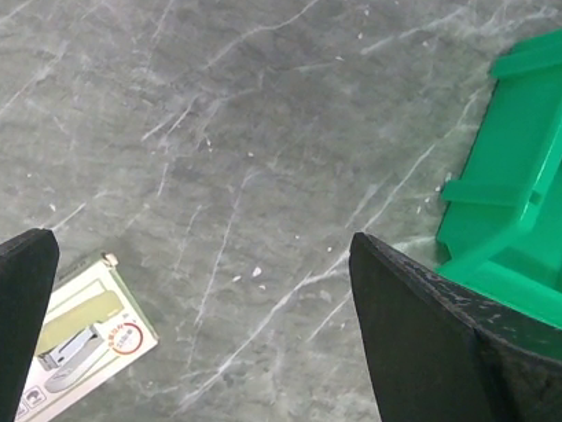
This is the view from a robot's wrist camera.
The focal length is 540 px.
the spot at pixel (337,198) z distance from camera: 34.7 cm.
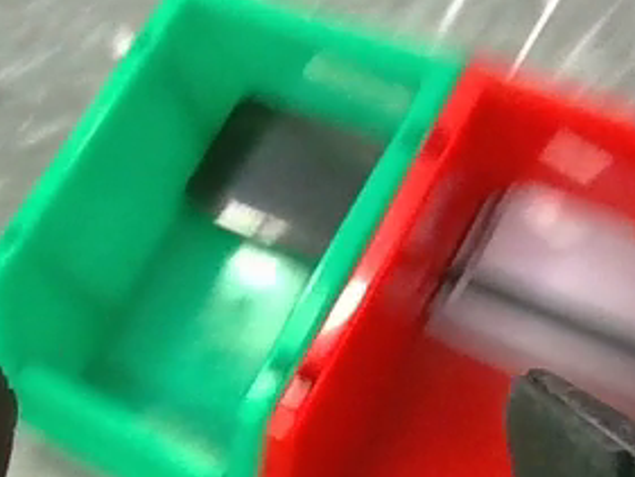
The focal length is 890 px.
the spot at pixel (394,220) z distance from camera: 28.4 cm.
